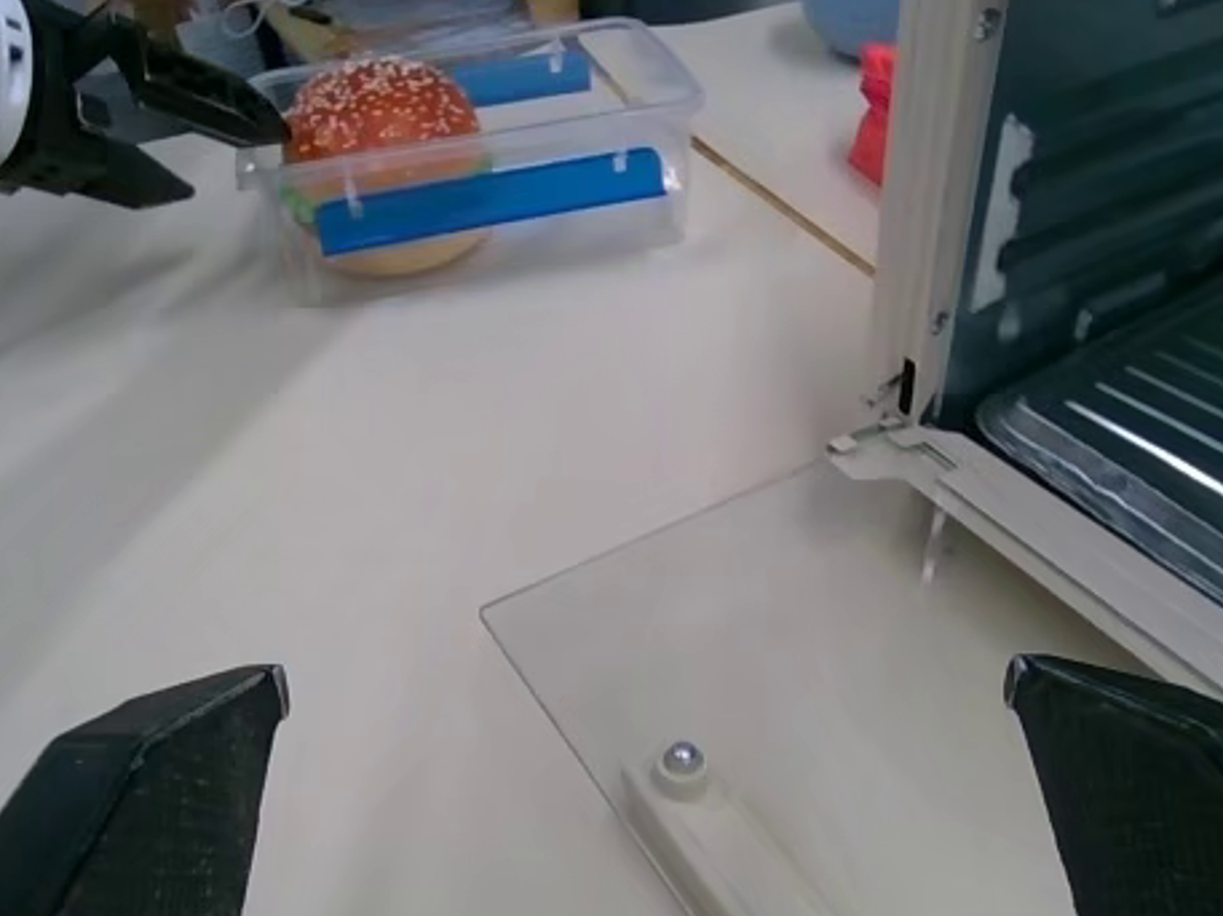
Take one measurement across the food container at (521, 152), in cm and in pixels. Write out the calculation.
Physical size ≈ 17.6 cm
Edges: (260, 194), (688, 126)
Apparent size = √((688 - 260)² + (194 - 126)²) = 433 px
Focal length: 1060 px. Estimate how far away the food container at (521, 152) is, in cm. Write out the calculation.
Distance from the camera = focal length · physical size / apparent size = 1060 · 17.6 / 433 = 43.1 cm
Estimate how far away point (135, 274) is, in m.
0.490
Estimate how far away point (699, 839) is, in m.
0.242
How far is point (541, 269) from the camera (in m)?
0.467
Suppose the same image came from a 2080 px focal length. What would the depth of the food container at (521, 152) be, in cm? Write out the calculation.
Distance from the camera = focal length · physical size / apparent size = 2080 · 17.6 / 433 = 84.5 cm
